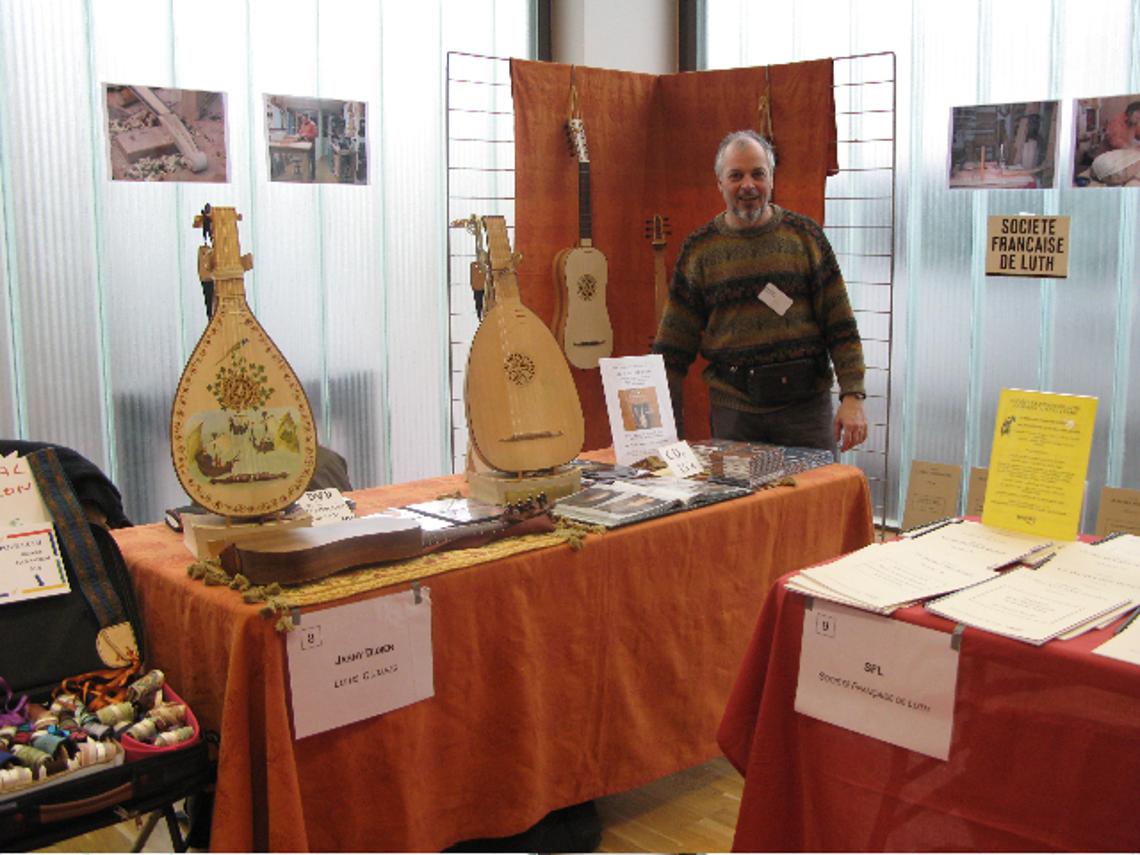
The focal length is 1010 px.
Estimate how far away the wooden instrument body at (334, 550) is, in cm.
145.7
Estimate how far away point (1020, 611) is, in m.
1.191
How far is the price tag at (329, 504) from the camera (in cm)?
172.3
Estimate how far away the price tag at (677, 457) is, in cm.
210.2
